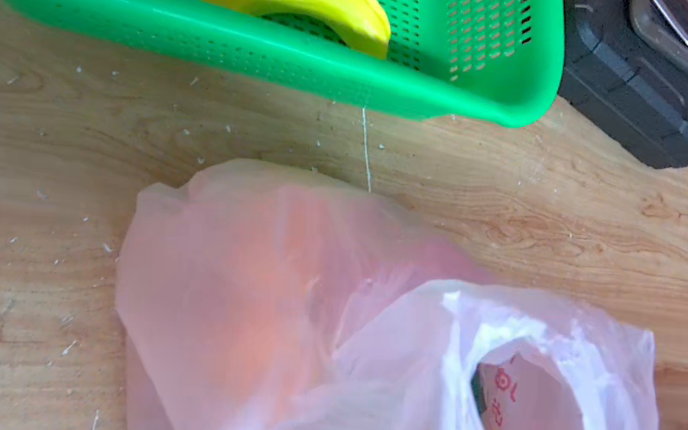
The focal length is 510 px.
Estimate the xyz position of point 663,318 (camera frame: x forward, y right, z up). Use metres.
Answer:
(0.564, 0.352, -0.109)

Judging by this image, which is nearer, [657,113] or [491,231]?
[491,231]

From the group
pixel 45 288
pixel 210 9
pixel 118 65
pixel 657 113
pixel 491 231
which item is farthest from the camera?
pixel 657 113

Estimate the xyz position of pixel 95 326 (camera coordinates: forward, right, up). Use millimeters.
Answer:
(270, -134, -57)

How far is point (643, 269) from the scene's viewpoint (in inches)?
21.93

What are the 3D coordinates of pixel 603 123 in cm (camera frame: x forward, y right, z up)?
(53.9, 26.3, 8.4)

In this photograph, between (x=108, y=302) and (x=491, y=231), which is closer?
(x=108, y=302)

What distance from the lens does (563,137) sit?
0.521m

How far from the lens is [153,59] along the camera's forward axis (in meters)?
0.317

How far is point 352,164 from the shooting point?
38.0cm

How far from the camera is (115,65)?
0.305 metres

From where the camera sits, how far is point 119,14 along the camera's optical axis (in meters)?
0.217

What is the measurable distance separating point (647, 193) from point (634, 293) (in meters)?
0.114

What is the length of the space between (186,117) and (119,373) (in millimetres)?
147

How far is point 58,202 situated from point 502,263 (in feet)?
1.111

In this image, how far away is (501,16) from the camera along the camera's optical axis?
397 millimetres

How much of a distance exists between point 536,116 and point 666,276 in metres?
0.359

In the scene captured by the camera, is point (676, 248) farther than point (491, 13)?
Yes

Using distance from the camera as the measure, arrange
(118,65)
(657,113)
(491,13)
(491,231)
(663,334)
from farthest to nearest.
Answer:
1. (663,334)
2. (657,113)
3. (491,231)
4. (491,13)
5. (118,65)

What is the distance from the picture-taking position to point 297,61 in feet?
0.842

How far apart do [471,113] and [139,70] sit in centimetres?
19.7

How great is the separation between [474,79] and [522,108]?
0.075 meters

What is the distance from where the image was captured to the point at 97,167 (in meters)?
0.287
